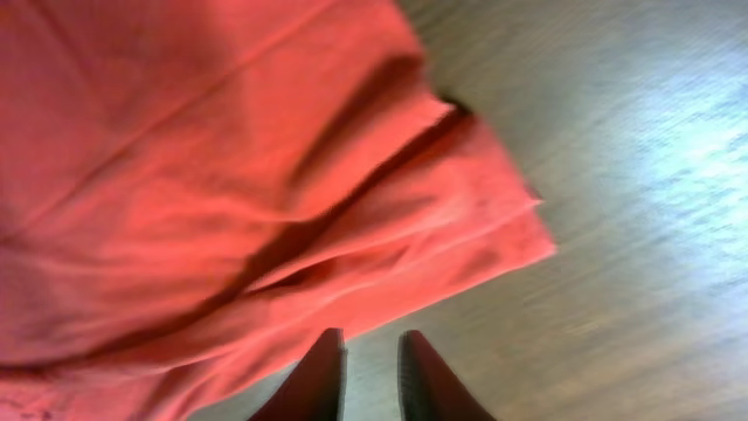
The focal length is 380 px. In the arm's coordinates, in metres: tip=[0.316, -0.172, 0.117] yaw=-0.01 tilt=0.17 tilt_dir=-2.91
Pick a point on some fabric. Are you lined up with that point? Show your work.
Fabric: at (255, 199)
Spot straight below the gripper: (409, 174)
Error right in the picture ≈ -0.092 m
Error up in the picture ≈ -0.024 m
Picture right, in the arm's axes = (cos(yaw), sin(yaw)) = (cos(-0.01), sin(-0.01)) = (1.000, -0.010)
Picture up, in the arm's axes = (-sin(yaw), cos(yaw)) = (0.010, 1.000)
Move = error right × picture right + error up × picture up = -0.092 × (1.000, -0.010) + (-0.024) × (0.010, 1.000) = (-0.092, -0.023) m
New position = tip + move = (0.316, -0.172) + (-0.092, -0.023) = (0.224, -0.195) m
Distance to move = √((-0.092)² + (-0.023)²) = 0.095 m
Lined up (within 0.02 m)? 0.095 ≥ 0.02, so no
